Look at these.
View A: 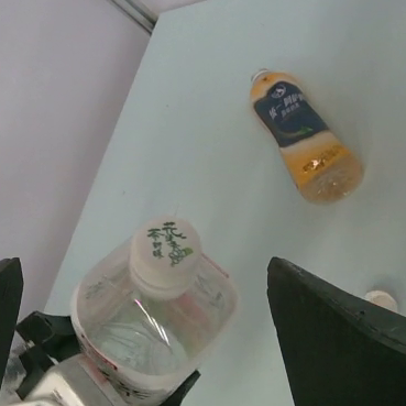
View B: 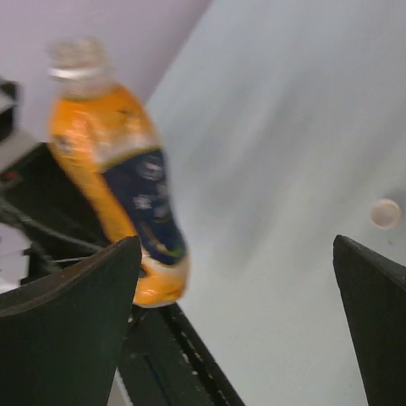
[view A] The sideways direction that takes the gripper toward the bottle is right.
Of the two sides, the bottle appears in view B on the left.
